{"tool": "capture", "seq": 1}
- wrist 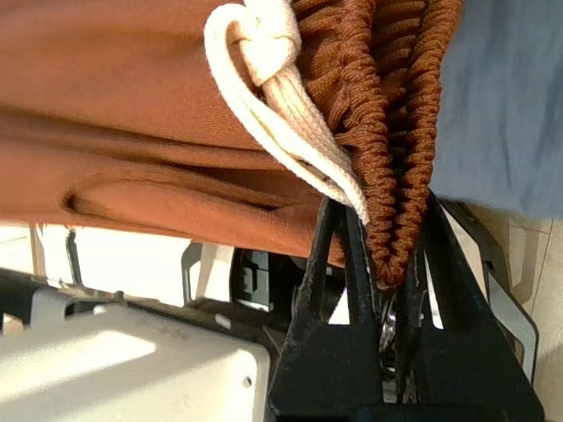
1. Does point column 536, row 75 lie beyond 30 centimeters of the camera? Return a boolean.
false
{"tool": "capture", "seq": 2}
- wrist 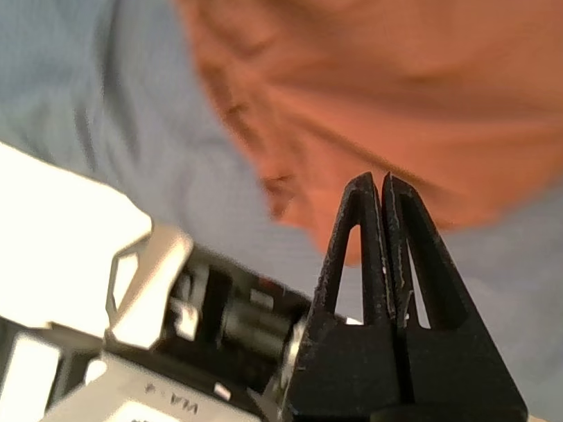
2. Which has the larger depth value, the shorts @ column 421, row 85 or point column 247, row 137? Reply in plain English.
It would be point column 247, row 137.
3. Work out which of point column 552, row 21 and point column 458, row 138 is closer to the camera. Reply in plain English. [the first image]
It's point column 552, row 21.
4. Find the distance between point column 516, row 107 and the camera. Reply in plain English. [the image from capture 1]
Point column 516, row 107 sits about 17.4 centimeters away.
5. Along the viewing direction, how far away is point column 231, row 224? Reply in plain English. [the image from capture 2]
It's about 36.7 centimeters away.
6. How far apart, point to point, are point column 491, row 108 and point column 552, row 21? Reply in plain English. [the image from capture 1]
About 3.9 centimeters apart.
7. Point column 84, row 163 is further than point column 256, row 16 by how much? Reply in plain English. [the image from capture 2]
I'd say 16.0 centimeters.
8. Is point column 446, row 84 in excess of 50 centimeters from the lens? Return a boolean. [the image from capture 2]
false
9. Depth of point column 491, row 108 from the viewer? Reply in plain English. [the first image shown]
Roughly 18.1 centimeters from the viewpoint.
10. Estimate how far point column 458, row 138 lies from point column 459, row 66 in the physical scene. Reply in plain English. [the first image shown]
About 3.2 centimeters apart.
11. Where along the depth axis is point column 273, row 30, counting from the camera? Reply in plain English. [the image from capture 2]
24.4 centimeters.
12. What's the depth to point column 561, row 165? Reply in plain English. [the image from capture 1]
It's about 17.1 centimeters away.
